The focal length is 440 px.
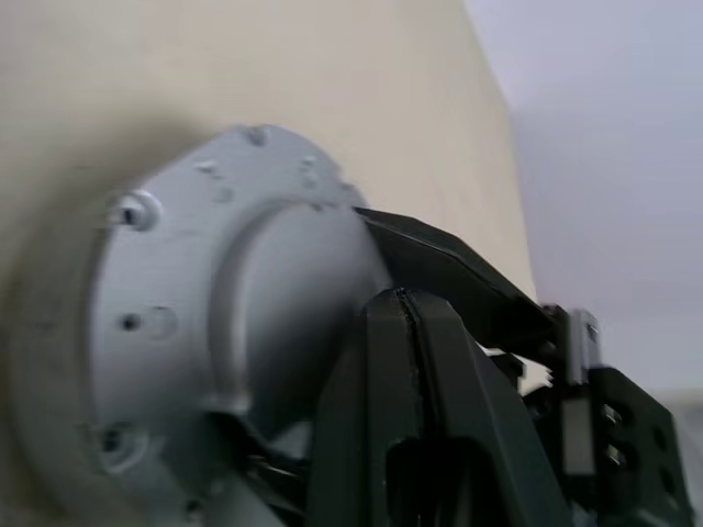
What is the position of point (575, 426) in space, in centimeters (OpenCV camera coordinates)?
(5.8, 4.2, 11.2)

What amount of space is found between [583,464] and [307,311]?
7.9 centimetres

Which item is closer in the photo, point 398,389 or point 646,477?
point 398,389

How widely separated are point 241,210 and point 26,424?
51 mm

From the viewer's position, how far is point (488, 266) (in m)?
0.121

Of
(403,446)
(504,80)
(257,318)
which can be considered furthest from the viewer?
(504,80)

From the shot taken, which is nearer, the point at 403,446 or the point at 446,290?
the point at 403,446

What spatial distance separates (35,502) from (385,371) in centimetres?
6.6

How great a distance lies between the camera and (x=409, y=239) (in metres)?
0.115

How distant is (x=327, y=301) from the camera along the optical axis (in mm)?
98

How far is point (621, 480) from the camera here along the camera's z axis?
0.099 meters

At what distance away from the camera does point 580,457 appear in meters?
0.107

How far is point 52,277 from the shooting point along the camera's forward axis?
0.241 ft

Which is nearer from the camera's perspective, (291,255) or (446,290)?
(291,255)

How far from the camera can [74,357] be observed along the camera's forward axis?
6.3cm

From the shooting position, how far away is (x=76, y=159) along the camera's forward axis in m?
0.093

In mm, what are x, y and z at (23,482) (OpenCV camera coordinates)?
(-57, 38, 74)

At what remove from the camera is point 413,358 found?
0.070m

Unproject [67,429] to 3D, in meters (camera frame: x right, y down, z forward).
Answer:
(-0.041, 0.024, 0.062)

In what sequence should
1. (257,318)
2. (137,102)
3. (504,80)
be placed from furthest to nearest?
(504,80)
(137,102)
(257,318)

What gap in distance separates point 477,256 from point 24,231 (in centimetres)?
10.5

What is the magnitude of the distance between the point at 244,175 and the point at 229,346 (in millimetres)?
36

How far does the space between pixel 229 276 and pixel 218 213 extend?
0.041ft
